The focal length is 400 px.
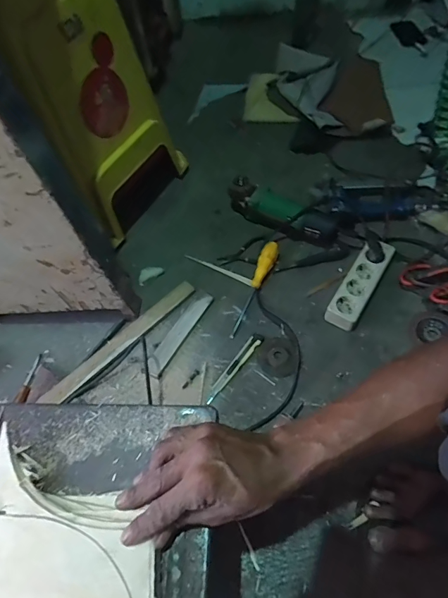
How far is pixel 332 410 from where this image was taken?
37.9 cm

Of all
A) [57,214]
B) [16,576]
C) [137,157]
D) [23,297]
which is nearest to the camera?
[16,576]

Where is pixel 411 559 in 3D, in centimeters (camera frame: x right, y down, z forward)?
(25.2, 34.9, 53.2)

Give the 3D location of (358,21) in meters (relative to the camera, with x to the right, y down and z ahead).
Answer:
(0.456, -0.942, 1.347)

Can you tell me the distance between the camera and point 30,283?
0.677 meters

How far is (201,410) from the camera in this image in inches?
17.03

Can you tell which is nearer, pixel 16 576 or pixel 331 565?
pixel 16 576

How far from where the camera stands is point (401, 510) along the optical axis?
1.810 feet

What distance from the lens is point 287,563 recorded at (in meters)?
0.551

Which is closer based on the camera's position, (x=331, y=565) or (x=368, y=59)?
(x=331, y=565)

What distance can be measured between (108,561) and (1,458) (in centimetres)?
15.6

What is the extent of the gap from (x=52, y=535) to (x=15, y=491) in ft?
0.193

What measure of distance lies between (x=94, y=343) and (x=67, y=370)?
0.221 feet

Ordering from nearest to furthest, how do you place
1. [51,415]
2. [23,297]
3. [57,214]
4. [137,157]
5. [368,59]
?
[51,415], [57,214], [23,297], [137,157], [368,59]

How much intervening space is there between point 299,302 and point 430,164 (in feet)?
1.706

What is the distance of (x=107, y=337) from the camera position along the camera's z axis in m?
0.755

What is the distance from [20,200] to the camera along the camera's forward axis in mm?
512

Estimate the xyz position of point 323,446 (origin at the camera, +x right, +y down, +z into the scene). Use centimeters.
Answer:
(9.1, 13.4, 36.0)

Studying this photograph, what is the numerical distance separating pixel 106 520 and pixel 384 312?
0.605m

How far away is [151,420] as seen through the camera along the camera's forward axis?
0.427 metres

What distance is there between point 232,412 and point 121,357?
23.2cm

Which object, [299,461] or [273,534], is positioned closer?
[299,461]

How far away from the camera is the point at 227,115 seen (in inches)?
43.16
